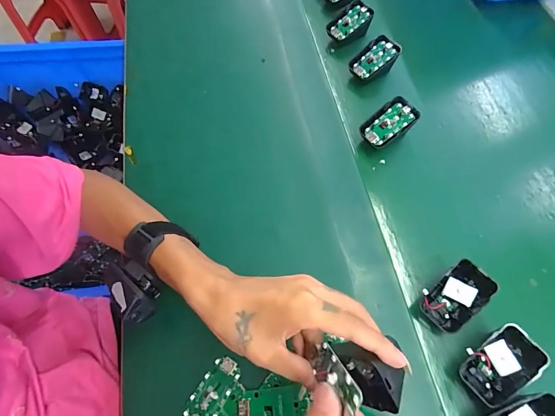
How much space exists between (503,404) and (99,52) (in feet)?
2.86

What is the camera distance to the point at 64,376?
0.36 metres

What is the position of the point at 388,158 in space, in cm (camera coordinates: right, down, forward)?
(14.6, -6.5, 43.3)

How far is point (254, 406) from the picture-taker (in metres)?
0.30

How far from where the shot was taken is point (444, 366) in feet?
1.10

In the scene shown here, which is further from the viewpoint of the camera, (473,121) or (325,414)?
(473,121)

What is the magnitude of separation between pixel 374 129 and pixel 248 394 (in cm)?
33.8

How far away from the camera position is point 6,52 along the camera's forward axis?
2.295 ft

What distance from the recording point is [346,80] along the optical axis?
1.642 ft

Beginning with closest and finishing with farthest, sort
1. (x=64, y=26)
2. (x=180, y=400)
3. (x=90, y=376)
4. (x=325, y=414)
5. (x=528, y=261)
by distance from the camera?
(x=325, y=414) < (x=180, y=400) < (x=90, y=376) < (x=528, y=261) < (x=64, y=26)

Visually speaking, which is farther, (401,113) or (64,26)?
(64,26)

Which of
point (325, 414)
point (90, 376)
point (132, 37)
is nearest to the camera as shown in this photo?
point (325, 414)

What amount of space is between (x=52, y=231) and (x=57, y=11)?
180.9 cm

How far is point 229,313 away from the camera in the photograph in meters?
0.25

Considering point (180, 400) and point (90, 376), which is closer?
point (180, 400)

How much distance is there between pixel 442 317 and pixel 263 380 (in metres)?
0.19

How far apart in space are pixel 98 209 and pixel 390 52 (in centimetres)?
43.1

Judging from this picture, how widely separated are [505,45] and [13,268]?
85.4 centimetres

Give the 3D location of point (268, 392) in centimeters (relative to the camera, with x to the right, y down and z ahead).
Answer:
(-0.8, 17.2, 30.6)

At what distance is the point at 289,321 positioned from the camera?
23.5cm

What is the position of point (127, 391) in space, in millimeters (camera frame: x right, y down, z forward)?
(-158, 193, 346)

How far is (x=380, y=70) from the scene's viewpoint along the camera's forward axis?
1.554 feet

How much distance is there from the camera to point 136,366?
0.36 meters
